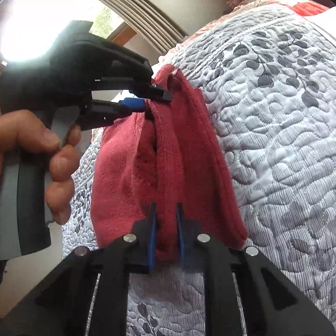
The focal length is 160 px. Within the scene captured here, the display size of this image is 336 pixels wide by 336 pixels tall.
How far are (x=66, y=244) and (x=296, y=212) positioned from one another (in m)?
0.603

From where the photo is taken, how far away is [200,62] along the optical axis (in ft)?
0.787

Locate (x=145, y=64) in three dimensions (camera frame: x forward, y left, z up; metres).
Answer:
(0.110, 0.019, 0.086)

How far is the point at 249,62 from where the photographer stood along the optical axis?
0.547 ft

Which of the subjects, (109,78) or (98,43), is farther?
(109,78)

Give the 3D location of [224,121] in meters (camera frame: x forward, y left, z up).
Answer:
(0.183, -0.070, 0.058)

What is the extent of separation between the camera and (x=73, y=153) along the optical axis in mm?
86

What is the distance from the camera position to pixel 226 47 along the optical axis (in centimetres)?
19.8

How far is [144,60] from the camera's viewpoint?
0.108 meters

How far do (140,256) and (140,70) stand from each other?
0.129m

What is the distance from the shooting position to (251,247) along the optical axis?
6.9 cm

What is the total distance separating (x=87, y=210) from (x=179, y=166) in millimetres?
384

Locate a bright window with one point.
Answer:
(26, 34)

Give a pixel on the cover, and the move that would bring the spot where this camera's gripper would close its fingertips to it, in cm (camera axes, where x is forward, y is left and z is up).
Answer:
(295, 155), offset (-1.0, -12.5, 5.0)

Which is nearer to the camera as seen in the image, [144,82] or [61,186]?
[61,186]

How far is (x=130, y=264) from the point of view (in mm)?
64

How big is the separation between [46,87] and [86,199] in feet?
1.437

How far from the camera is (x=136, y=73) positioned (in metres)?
0.110

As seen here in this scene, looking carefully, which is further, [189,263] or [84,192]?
[84,192]
